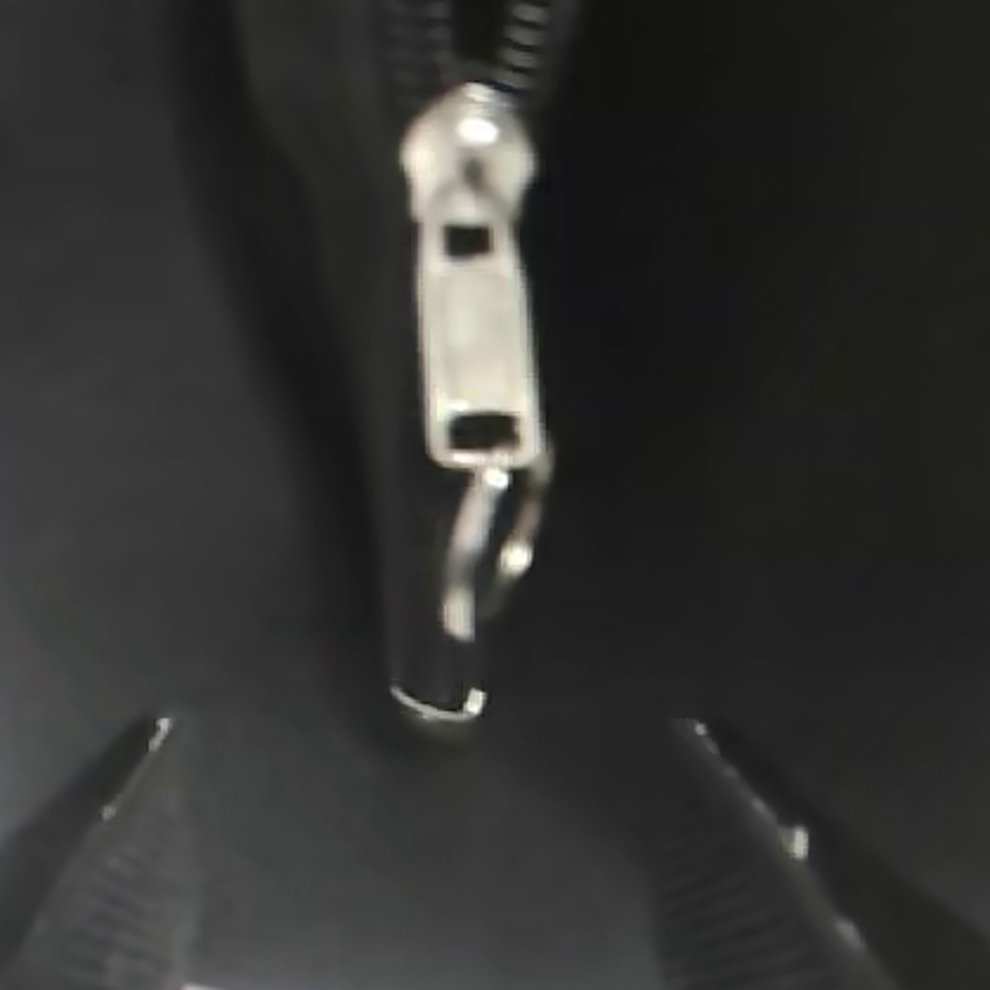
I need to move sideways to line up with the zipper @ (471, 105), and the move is 0.3 centimetres right.
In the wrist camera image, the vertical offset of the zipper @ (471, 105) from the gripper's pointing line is 6.8 centimetres up.
